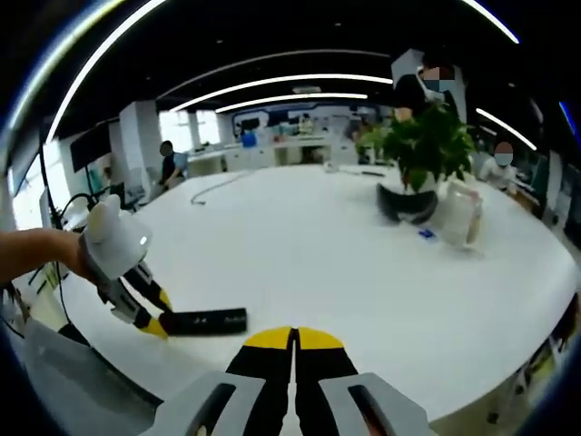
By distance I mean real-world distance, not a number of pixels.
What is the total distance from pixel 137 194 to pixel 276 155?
2.50 meters

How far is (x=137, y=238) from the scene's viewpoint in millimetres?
149

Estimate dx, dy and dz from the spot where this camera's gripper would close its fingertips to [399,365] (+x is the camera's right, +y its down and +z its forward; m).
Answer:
(0.117, 0.102, 0.035)

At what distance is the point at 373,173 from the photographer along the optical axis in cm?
86.3

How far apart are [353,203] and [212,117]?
586.4 cm

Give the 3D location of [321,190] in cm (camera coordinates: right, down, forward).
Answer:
(10.9, -16.1, 69.5)

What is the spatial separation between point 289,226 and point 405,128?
0.42 metres

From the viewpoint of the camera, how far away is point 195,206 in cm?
68.3

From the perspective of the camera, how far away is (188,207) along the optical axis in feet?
2.25

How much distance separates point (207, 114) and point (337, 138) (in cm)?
418.3

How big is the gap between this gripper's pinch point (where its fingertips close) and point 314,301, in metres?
0.15

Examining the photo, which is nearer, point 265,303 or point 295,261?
point 265,303

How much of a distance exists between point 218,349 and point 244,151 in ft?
9.43

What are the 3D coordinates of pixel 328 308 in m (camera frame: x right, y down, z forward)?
(0.051, 0.107, 0.259)

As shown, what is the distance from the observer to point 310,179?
2.740ft

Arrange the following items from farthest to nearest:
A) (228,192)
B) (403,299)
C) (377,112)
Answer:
(377,112), (228,192), (403,299)

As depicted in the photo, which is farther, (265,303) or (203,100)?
(203,100)

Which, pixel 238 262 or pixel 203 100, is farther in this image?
pixel 203 100

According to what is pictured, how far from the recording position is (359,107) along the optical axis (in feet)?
12.31

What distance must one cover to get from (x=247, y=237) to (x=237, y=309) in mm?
224

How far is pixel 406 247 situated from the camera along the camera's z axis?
1.170ft

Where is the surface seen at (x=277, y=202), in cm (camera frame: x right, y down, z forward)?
(-4.9, -10.3, 62.2)

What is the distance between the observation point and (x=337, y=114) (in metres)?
3.95

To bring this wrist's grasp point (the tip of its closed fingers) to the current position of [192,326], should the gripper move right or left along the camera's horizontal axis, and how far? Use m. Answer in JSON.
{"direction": "left", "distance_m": 0.152}

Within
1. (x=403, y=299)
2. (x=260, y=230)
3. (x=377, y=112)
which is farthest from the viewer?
(x=377, y=112)

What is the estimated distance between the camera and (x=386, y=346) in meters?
0.19

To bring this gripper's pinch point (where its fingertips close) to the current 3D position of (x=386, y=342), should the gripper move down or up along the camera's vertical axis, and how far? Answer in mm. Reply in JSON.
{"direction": "down", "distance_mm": 84}
